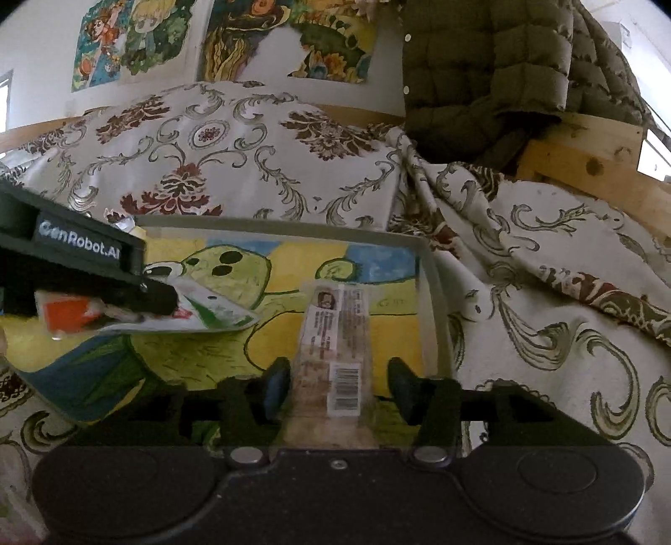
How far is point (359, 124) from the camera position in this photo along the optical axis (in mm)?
776

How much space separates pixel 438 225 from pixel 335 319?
242mm

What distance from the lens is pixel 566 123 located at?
343 millimetres

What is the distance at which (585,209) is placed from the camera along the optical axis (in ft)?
0.825

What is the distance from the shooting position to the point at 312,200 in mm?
401

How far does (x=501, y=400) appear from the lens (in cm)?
7.4

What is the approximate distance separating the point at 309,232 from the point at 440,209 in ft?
0.615

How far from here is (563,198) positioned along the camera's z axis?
0.276 m

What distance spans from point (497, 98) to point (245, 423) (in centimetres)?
54.7

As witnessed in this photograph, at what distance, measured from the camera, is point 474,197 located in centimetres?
34.6

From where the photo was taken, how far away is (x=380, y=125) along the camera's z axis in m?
0.712

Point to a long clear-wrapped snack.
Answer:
(331, 356)

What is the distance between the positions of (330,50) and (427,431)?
3.331 ft

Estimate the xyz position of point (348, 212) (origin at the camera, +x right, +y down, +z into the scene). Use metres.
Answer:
(0.012, -0.099, 0.395)

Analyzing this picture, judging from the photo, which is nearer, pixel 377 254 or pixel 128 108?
pixel 377 254

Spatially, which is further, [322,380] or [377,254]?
[377,254]

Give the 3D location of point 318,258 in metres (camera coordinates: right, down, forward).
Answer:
(-0.019, -0.029, 0.293)

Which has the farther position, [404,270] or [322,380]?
[404,270]
